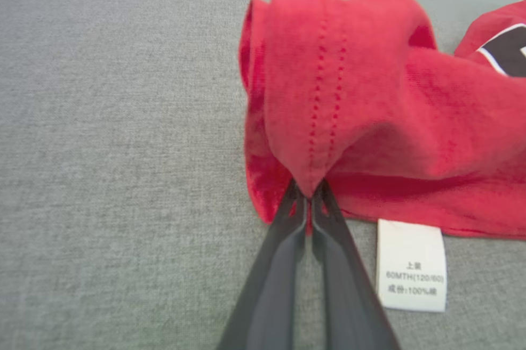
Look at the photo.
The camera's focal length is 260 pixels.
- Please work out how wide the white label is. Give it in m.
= 0.026
